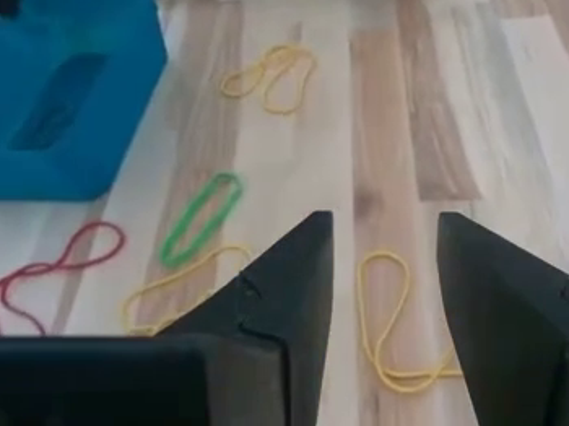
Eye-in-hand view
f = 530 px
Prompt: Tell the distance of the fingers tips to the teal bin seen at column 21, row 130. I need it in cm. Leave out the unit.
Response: 42.5

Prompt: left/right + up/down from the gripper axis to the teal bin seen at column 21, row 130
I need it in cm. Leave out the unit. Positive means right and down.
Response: [-27.4, 8.9]

